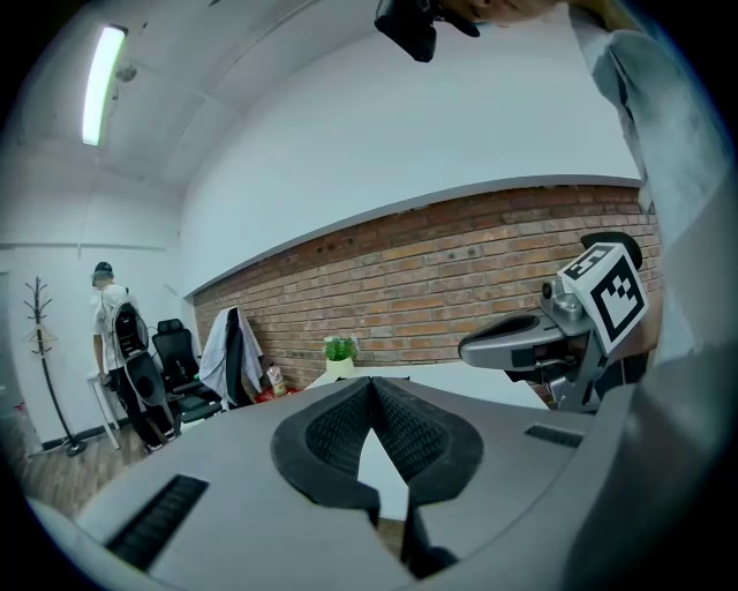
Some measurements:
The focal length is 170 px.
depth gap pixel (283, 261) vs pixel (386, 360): 23.4 cm.
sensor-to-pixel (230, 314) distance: 96.9 cm.
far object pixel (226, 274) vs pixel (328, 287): Pixel (226, 274).
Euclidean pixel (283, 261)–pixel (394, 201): 80.0 cm.
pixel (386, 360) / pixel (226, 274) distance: 139.2 cm.
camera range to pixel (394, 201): 63.2 cm.
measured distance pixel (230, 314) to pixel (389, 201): 116.4 cm.
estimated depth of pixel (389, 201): 64.1 cm.
